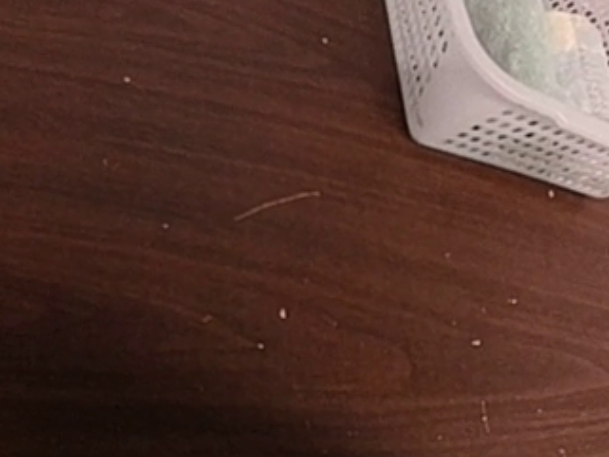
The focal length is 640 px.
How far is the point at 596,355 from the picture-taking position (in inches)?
15.74

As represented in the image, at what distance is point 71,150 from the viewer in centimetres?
30.1

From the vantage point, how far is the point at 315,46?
41.1cm

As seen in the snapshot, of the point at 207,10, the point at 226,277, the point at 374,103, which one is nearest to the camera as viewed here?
the point at 226,277

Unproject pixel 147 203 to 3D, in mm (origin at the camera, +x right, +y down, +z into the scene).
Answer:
(-77, -13, 306)

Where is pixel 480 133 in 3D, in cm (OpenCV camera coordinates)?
(10.6, -5.9, 37.6)

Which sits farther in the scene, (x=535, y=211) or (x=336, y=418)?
(x=535, y=211)

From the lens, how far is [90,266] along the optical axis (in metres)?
0.28

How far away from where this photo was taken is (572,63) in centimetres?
44.7

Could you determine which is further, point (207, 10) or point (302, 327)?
point (207, 10)

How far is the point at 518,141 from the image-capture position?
0.38 meters

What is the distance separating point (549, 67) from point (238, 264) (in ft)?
0.78

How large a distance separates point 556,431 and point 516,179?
18.2 centimetres

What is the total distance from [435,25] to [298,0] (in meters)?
0.11

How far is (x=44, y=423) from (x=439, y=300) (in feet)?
0.73

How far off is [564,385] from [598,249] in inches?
5.10

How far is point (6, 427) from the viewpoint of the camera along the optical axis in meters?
0.23

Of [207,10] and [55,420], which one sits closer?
[55,420]

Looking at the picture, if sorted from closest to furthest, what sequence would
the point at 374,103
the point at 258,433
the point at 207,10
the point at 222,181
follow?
the point at 258,433, the point at 222,181, the point at 207,10, the point at 374,103

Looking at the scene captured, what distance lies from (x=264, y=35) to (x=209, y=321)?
196mm

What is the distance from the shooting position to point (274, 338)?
0.991 feet

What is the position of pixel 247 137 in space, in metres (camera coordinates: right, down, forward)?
(-0.031, -0.051, 0.352)

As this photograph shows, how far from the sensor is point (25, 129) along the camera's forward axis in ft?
0.97
